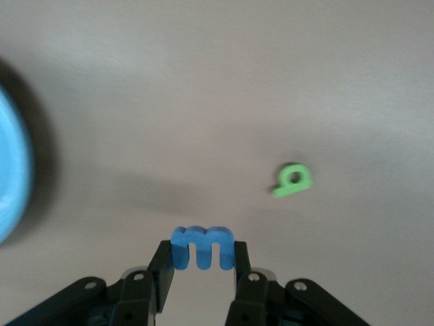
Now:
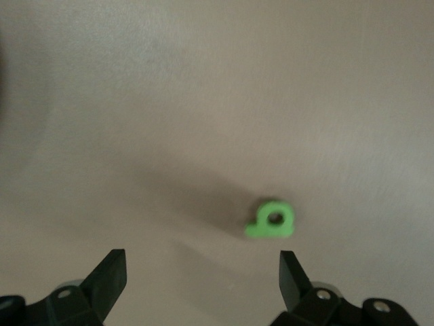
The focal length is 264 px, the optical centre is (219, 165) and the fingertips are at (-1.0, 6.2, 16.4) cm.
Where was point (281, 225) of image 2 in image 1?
[301, 181]
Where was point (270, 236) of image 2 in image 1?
[295, 191]
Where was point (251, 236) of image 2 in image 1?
[280, 195]
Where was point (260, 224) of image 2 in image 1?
[284, 185]
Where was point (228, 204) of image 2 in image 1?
[255, 177]
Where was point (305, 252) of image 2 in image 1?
[326, 195]
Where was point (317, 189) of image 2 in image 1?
[320, 145]
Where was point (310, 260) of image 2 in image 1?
[331, 200]
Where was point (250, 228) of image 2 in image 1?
[277, 190]
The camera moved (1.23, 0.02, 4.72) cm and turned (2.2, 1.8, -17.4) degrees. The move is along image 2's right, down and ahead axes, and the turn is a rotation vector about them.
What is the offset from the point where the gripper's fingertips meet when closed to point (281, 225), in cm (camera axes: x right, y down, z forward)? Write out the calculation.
In image 1: (301, 181)
Lens distortion: small
Corrected for the turn = (301, 181) rotated by (-2.2, -1.8, 17.4) degrees = (282, 213)
Shift in y = 213 - 225 = -12 px
Pixels from centre = 213 - 165 = 48 px
Depth = (focal length * move down - pixels from centre * move ahead) / shift = (264 * 0.02 - 48 * 4.72) / (-12) = (5.28 - 226.56) / (-12) = -221.28 / (-12) = 18.4 cm
Right of the camera = (x - centre x) * depth / focal length = (281 - 219) * 18.4 / 264 = 4.3 cm
Down from the camera = (y - centre y) * depth / focal length = (225 - 165) * 18.4 / 264 = 4.2 cm
Offset = (right, down, depth) - fingertips = (4.3, 4.2, 18.4) - (-1.0, 6.2, 16.4) = (5.3, -2.0, 2.0) cm
Between the fingers? no
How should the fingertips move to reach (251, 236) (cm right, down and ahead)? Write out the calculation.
In image 1: (280, 195)
Lens distortion: small
Corrected for the turn = (280, 195) rotated by (-2.2, -1.8, 17.4) degrees = (259, 221)
Shift in y = 221 - 236 = -15 px
Pixels from centre = 221 - 165 = 56 px
Depth = (focal length * move down - pixels from centre * move ahead) / shift = (264 * 0.02 - 56 * 4.72) / (-15) = (5.28 - 264.32) / (-15) = -259.04 / (-15) = 17.3 cm
Right of the camera = (x - centre x) * depth / focal length = (251 - 219) * 17.3 / 264 = 2.1 cm
Down from the camera = (y - centre y) * depth / focal length = (236 - 165) * 17.3 / 264 = 4.7 cm
Offset = (right, down, depth) - fingertips = (2.1, 4.7, 17.3) - (-1.0, 6.2, 16.4) = (3.1, -1.5, 0.9) cm
Between the fingers? maybe
